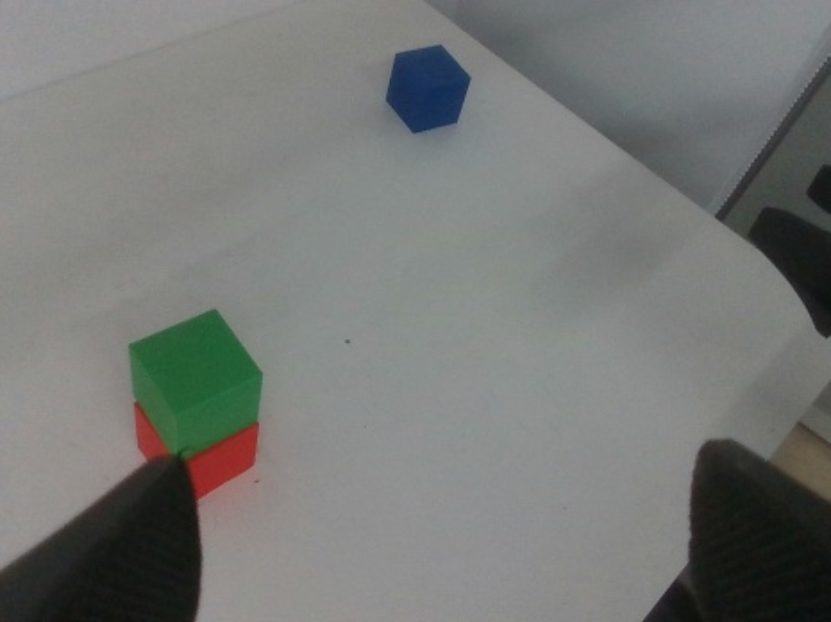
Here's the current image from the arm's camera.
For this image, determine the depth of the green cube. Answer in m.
0.411
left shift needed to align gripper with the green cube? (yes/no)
yes
